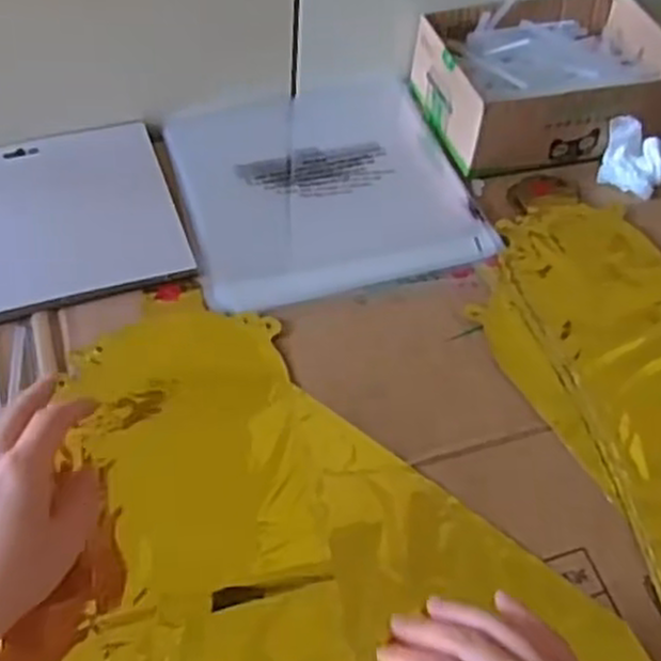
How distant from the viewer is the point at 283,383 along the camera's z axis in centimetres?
53.1

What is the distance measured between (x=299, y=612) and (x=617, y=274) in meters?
0.338

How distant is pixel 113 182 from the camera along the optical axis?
0.628m

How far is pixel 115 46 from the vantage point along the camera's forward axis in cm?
66.4

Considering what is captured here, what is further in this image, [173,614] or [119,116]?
[119,116]

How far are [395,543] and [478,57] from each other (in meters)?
0.402

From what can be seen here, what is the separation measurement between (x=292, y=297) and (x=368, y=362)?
73mm

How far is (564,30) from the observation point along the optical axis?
2.361 feet

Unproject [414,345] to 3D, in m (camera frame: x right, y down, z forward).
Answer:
(0.056, 0.010, 0.558)

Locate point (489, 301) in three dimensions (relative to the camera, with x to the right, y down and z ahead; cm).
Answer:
(11.0, -2.0, 58.5)

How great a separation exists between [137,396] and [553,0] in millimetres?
481

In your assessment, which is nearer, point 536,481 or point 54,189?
point 536,481

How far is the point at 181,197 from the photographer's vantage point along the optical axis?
0.622m

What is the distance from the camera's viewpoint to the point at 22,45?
2.075 feet

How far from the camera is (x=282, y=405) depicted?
1.715 feet

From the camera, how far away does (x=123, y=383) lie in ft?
1.713

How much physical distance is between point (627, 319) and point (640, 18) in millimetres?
287

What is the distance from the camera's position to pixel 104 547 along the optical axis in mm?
460

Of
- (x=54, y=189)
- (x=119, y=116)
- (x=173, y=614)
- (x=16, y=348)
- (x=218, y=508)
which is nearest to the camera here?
(x=173, y=614)

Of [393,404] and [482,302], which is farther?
[482,302]

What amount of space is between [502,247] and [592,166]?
12.2cm

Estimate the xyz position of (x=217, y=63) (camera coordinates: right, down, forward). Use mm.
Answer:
(-95, -223, 695)

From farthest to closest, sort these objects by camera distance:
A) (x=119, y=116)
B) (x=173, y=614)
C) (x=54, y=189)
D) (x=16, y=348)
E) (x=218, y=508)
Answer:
(x=119, y=116) > (x=54, y=189) > (x=16, y=348) > (x=218, y=508) > (x=173, y=614)
